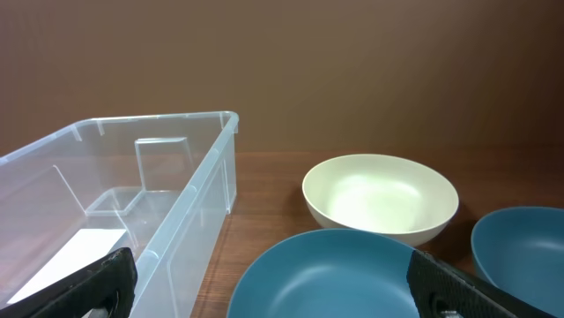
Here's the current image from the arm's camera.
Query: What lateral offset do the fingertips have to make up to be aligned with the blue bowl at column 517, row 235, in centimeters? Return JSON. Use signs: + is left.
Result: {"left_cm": -27.3}
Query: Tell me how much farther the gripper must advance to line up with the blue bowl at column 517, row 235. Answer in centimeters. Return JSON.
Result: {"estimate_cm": 19.0}
